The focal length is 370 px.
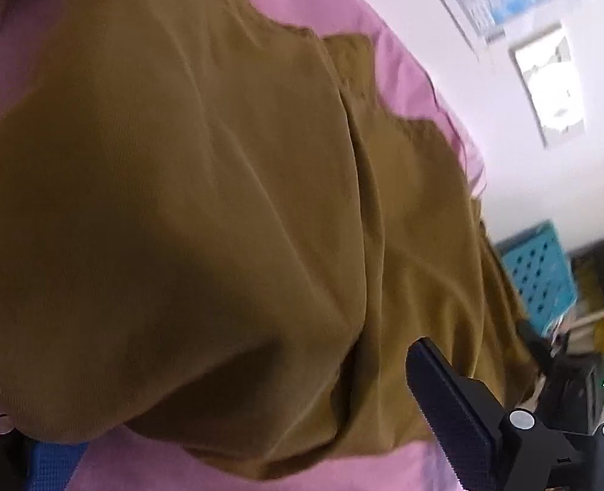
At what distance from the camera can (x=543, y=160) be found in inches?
20.29

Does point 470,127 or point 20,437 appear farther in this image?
point 470,127

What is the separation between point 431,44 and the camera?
1.102ft

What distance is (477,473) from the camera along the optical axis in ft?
0.214

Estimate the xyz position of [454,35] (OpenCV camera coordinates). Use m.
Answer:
(0.166, -0.218, 0.325)

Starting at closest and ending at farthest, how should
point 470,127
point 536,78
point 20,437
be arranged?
1. point 20,437
2. point 536,78
3. point 470,127

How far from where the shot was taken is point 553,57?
33.3cm

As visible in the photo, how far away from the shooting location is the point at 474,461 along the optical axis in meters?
0.067

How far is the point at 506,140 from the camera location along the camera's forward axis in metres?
0.476

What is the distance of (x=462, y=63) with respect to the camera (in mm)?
357

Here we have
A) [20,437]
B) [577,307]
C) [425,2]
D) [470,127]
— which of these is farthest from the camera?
[577,307]

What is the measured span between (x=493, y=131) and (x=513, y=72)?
0.109 m

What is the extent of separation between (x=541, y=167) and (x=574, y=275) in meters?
0.619

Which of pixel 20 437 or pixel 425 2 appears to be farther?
pixel 425 2

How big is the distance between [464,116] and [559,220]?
484 millimetres

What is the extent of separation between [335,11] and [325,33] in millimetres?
24

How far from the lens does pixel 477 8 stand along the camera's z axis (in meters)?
0.291

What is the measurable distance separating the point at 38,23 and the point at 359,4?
0.280m

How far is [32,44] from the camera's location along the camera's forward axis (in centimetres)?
9.6

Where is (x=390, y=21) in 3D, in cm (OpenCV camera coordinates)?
(9.2, -21.8, 31.2)

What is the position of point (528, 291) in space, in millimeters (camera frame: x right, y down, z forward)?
(513, 101, 727)

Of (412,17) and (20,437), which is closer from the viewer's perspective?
(20,437)
